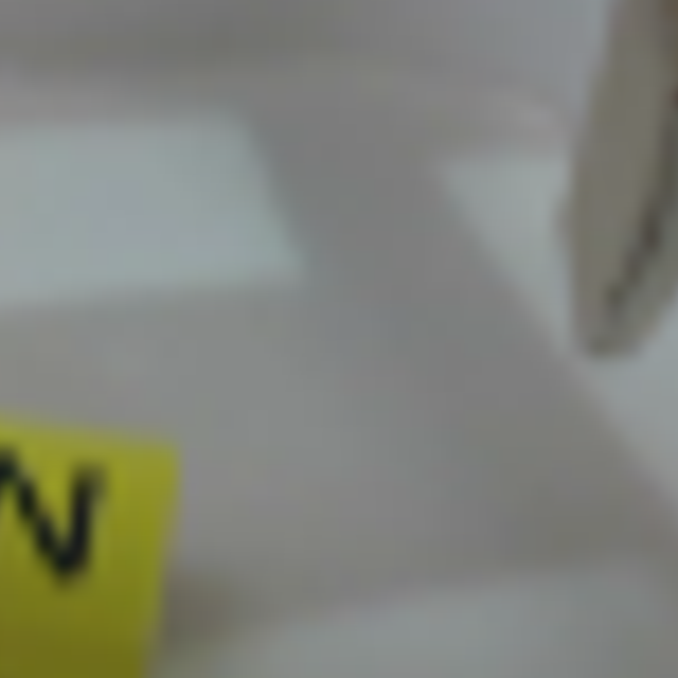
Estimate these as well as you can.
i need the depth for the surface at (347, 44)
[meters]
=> 0.393
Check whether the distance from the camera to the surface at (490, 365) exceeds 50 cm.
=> No
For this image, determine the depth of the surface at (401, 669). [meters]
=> 0.279
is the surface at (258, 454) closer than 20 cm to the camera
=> No
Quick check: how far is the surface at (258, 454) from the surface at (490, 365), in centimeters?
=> 5.1
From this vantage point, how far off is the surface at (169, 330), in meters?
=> 0.321
